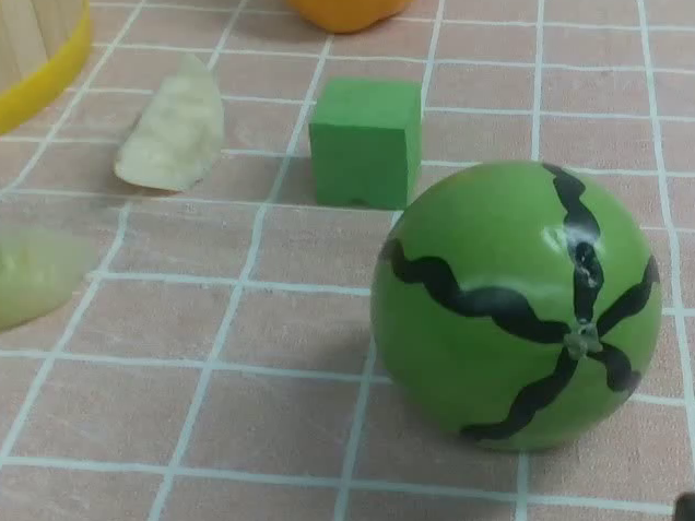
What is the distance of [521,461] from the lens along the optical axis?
0.882ft

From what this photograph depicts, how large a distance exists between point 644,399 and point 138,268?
6.86 inches

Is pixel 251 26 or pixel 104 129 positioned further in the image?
pixel 251 26

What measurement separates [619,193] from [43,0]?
0.243m

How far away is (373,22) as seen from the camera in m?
0.470

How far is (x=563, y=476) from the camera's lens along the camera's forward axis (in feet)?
0.865

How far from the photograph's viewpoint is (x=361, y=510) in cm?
26.0

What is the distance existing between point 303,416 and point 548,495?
0.074m

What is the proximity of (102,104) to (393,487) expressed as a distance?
0.240 metres

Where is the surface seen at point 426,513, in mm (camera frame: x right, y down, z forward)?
(21, 67, 257)

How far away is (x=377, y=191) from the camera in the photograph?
36.2 cm

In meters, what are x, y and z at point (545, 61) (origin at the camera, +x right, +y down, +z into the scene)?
(0.089, -0.089, 0.444)

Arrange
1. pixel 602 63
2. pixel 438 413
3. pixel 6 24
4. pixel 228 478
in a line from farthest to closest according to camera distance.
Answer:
pixel 602 63 > pixel 6 24 > pixel 228 478 > pixel 438 413

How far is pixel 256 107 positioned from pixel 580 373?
236 mm

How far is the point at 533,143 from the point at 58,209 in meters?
0.182

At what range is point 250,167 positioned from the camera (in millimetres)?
390

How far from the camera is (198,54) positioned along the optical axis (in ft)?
1.523

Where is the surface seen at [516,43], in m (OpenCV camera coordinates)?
(0.078, -0.100, 0.458)

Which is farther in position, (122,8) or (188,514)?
(122,8)

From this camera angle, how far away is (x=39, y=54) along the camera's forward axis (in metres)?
0.422

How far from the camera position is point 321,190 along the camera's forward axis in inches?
14.42

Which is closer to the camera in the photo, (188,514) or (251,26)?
(188,514)

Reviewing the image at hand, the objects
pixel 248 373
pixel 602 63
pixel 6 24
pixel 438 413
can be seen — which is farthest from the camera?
pixel 602 63
